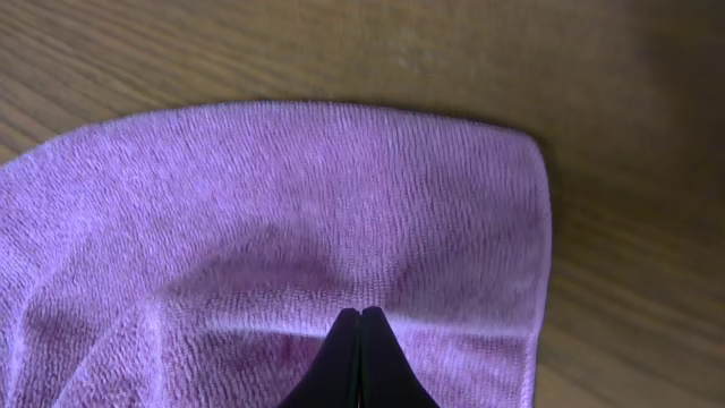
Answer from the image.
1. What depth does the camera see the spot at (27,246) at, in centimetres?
16.8
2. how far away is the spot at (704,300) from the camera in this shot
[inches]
5.0
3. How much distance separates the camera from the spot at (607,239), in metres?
0.133
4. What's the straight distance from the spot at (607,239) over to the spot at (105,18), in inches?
9.7
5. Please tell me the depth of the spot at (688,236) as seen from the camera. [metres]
0.128
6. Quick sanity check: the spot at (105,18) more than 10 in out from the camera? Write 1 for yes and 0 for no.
0
